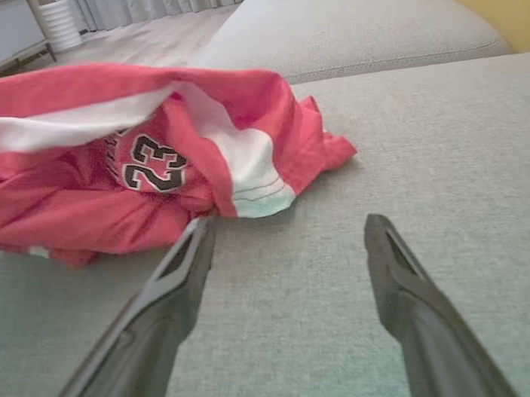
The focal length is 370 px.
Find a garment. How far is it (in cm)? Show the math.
Location: (28, 197)
Opposite edges: (79, 66), (123, 254)
Size in pixels = √((123 - 79)² + (254 - 66)²) = 193 px
Real size ≈ 9.7 cm
Distance = focal length × real size / size in pixels = 370 × 9.7 / 193 = 18.6 cm
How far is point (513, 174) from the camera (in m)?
0.219
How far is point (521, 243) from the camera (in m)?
0.181
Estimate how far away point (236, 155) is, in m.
0.198
